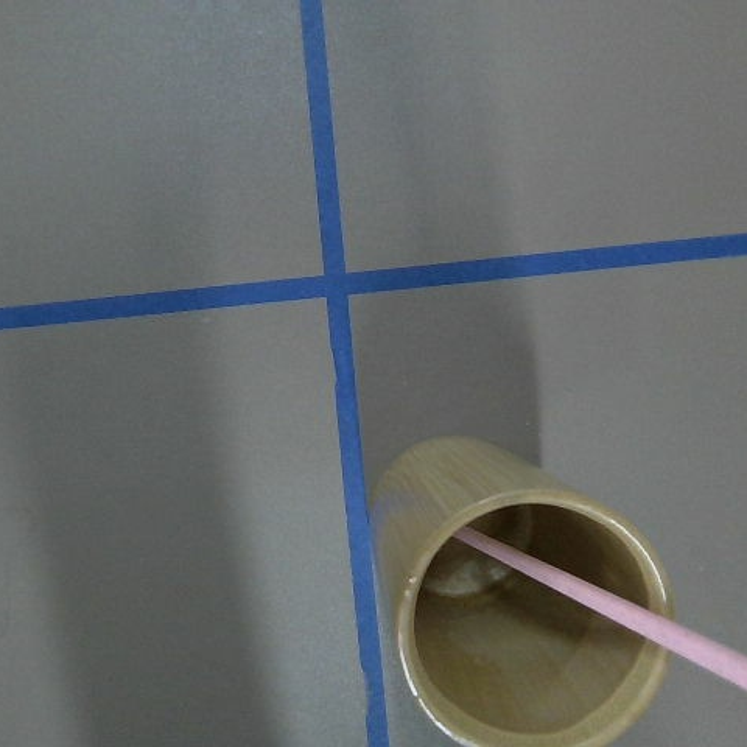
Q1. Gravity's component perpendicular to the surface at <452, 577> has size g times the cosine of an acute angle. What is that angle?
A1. 5 deg

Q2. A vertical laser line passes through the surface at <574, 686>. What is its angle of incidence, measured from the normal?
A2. 90 deg

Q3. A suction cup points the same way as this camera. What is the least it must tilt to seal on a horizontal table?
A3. 5 deg

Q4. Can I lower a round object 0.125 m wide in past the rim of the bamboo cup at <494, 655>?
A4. no

